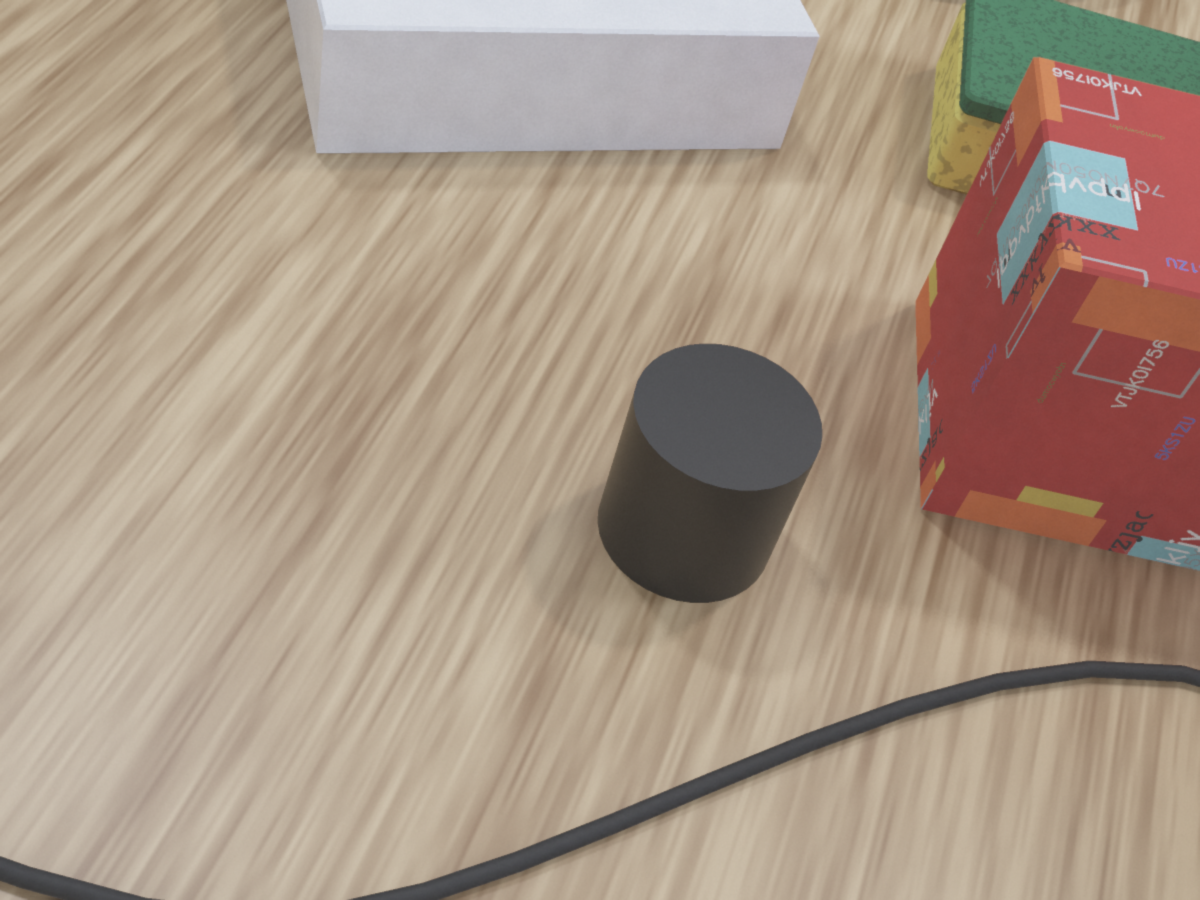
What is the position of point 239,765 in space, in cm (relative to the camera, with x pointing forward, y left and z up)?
(25.8, 6.2, -5.4)

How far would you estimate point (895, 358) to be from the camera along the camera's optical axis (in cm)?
35.6

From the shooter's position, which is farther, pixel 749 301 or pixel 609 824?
pixel 749 301

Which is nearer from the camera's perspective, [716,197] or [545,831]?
[545,831]

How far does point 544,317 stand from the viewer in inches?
13.47

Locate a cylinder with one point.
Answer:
(707, 471)

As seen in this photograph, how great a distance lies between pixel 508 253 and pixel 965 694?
14.6cm

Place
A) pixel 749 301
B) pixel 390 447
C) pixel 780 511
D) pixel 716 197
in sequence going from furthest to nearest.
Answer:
1. pixel 716 197
2. pixel 749 301
3. pixel 390 447
4. pixel 780 511

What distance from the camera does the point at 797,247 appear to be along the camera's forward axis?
37.5cm

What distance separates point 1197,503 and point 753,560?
0.321 feet

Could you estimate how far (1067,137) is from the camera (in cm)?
29.7

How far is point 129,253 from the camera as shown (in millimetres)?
331

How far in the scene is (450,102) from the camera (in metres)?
0.36

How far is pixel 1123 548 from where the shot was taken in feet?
1.07

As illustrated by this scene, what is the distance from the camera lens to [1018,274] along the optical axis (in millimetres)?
293

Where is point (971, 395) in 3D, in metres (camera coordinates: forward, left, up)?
(0.306, -0.076, 0.011)

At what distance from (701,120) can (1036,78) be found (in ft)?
0.33

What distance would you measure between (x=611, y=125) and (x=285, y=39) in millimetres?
90
